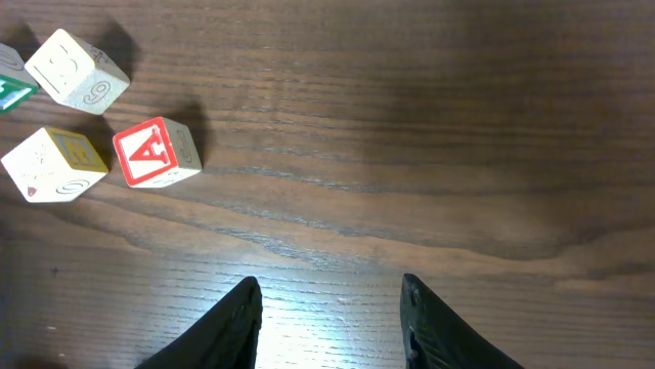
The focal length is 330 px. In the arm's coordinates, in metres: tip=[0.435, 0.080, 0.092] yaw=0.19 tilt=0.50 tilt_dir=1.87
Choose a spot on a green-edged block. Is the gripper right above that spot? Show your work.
Green-edged block: pixel (16, 90)
Spot straight below the gripper: (334, 254)
Error right in the picture ≈ -0.194 m
Error up in the picture ≈ 0.096 m
Picture right, in the arm's axes = (cos(yaw), sin(yaw)) = (cos(0.19), sin(0.19)) = (0.982, 0.189)
Picture up, in the arm's axes = (-sin(yaw), cos(yaw)) = (-0.189, 0.982)
Move = error right × picture right + error up × picture up = -0.194 × (0.982, 0.189) + 0.096 × (-0.189, 0.982) = (-0.209, 0.058) m
New position = tip + move = (0.435, 0.080) + (-0.209, 0.058) = (0.226, 0.138) m
Distance to move = √((-0.209)² + 0.058²) = 0.217 m
Lined up (within 0.02 m)? 0.217 ≥ 0.02, so no
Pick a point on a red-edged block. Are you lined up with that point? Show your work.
Red-edged block: pixel (156, 148)
Spot straight below the gripper: (334, 254)
Error right in the picture ≈ -0.093 m
Error up in the picture ≈ 0.058 m
Picture right, in the arm's axes = (cos(yaw), sin(yaw)) = (cos(0.19), sin(0.19)) = (0.982, 0.189)
Picture up, in the arm's axes = (-sin(yaw), cos(yaw)) = (-0.189, 0.982)
Move = error right × picture right + error up × picture up = -0.093 × (0.982, 0.189) + 0.058 × (-0.189, 0.982) = (-0.102, 0.039) m
New position = tip + move = (0.435, 0.080) + (-0.102, 0.039) = (0.333, 0.119) m
Distance to move = √((-0.102)² + 0.039²) = 0.109 m
Lined up (within 0.02 m)? 0.109 ≥ 0.02, so no
